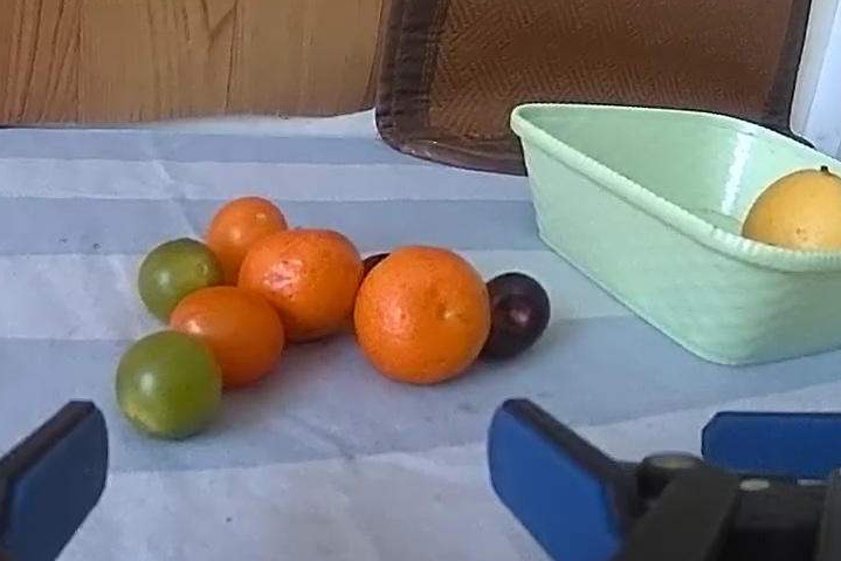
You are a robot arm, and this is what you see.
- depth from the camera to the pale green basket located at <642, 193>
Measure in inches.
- ~11.4 in
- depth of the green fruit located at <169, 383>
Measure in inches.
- ~8.4 in
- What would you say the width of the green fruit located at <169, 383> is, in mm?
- ~27 mm
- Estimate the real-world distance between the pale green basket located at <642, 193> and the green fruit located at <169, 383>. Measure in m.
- ~0.177 m
